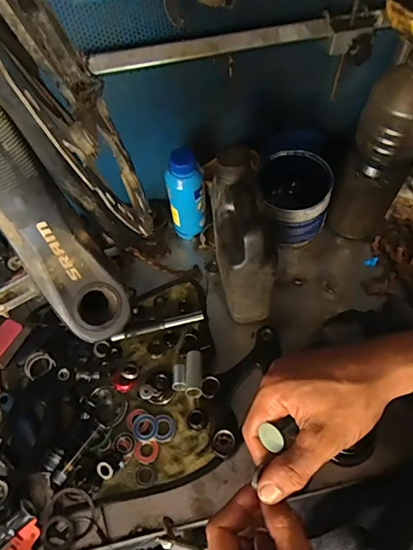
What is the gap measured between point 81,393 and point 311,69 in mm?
483

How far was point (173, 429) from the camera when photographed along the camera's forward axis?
0.508 meters

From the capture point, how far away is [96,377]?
0.533 m

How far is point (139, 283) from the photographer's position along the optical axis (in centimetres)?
61.3

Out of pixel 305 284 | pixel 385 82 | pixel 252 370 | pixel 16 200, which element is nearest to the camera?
pixel 16 200

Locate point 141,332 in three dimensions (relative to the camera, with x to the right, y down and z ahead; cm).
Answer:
(-8.4, 7.4, 56.7)

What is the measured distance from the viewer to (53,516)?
1.522 feet

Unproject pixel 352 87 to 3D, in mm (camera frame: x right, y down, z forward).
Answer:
(184, -237, 550)

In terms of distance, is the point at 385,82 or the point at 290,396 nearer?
the point at 290,396

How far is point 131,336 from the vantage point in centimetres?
56.5

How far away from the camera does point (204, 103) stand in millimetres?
555

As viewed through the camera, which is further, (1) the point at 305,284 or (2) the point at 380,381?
(1) the point at 305,284

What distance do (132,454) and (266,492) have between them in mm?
224

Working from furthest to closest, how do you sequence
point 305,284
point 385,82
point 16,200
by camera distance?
1. point 305,284
2. point 385,82
3. point 16,200

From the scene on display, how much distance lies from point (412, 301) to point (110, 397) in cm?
38.3

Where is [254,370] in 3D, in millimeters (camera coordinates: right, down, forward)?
(59, 118, 536)

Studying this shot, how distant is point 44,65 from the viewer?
18.0 cm

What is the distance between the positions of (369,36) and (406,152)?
12.8 cm

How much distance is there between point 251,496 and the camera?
336mm

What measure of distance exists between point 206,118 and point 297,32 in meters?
0.157

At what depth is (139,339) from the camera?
565mm

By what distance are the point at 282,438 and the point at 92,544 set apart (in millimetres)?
270

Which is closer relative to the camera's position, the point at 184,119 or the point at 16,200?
the point at 16,200
